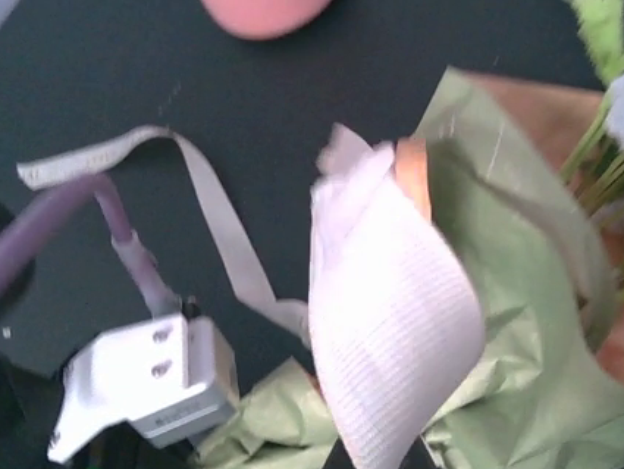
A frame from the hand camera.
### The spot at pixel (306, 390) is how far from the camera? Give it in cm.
27.6

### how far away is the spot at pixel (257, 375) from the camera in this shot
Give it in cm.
36.9

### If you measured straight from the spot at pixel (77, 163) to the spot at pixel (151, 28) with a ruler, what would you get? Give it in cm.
13.8

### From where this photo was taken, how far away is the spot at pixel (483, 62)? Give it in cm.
38.8

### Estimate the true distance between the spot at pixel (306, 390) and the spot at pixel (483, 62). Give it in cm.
25.3

